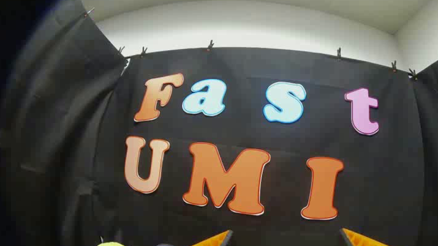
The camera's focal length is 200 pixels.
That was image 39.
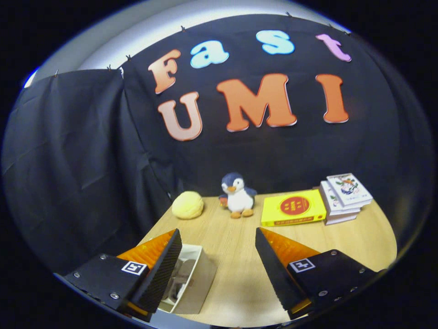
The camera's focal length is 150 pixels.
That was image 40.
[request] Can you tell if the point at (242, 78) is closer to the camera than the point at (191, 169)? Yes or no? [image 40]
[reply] Yes.
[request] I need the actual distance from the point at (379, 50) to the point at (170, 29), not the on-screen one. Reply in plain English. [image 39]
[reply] They're about 265.4 centimetres apart.
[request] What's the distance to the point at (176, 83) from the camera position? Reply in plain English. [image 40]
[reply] 80.5 centimetres.
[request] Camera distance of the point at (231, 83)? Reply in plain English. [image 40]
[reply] Roughly 68.9 centimetres.
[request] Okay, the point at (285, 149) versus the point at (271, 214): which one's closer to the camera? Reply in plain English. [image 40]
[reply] The point at (271, 214), I think.
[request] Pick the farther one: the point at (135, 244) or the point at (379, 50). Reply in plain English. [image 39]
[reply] The point at (379, 50) is deeper.
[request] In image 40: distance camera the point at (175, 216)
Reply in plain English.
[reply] Approximately 75.1 centimetres.
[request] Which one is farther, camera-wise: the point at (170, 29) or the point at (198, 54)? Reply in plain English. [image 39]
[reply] The point at (170, 29) is deeper.
